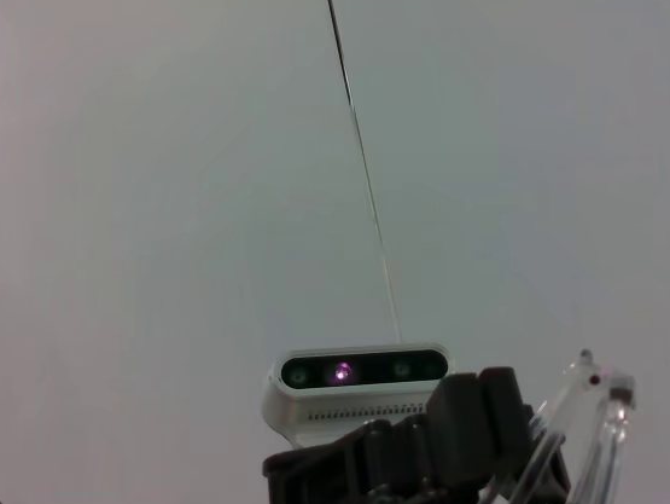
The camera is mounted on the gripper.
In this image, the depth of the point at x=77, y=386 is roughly 65.3 cm.
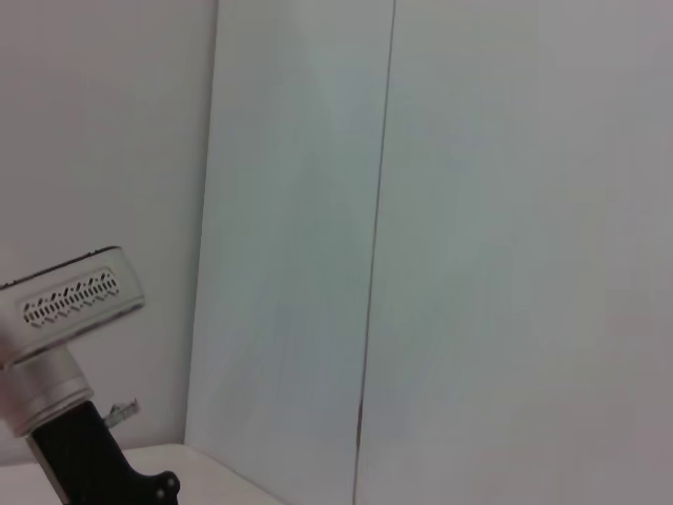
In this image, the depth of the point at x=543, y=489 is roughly 55.2 cm.
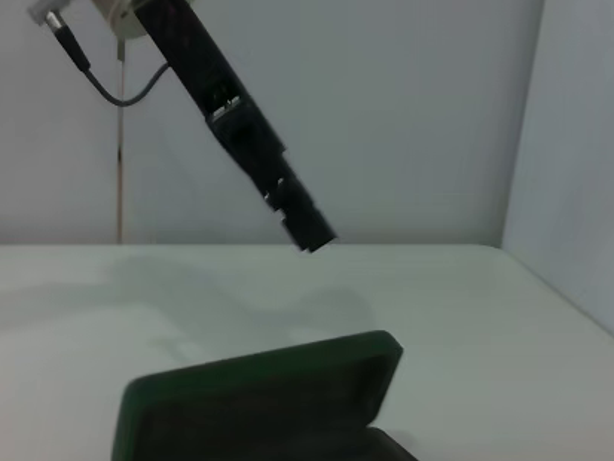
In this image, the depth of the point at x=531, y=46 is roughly 86.9 cm.
